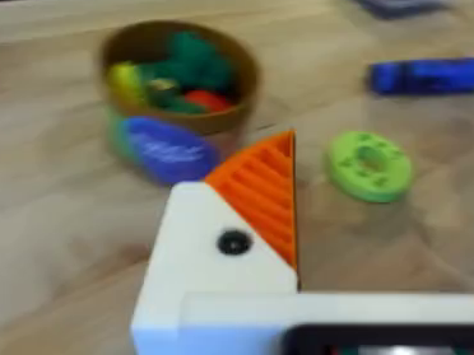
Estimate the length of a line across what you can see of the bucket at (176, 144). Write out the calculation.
Physical size ≈ 11.5 cm
Opposite edges: (107, 102), (255, 102)
Size in pixels = 255 - 107 = 148 px
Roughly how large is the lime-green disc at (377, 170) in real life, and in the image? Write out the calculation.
Physical size ≈ 8.8 cm
Opposite edges: (328, 153), (410, 181)
Size in pixels = √((410 - 328)² + (181 - 153)²) = 87 px
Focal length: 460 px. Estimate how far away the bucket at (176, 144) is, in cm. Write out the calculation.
Depth = focal length · physical size / size in pixels = 460 · 11.5 / 148 = 35.7 cm
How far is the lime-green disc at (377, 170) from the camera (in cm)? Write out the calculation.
Depth = focal length · physical size / size in pixels = 460 · 8.8 / 87 = 46.5 cm
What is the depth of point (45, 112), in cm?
44.8
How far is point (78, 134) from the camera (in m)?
0.438
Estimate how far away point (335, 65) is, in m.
0.640
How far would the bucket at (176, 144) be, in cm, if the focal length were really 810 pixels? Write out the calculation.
Depth = focal length · physical size / size in pixels = 810 · 11.5 / 148 = 62.9 cm
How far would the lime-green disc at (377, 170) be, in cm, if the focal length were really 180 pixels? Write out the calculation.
Depth = focal length · physical size / size in pixels = 180 · 8.8 / 87 = 18.2 cm
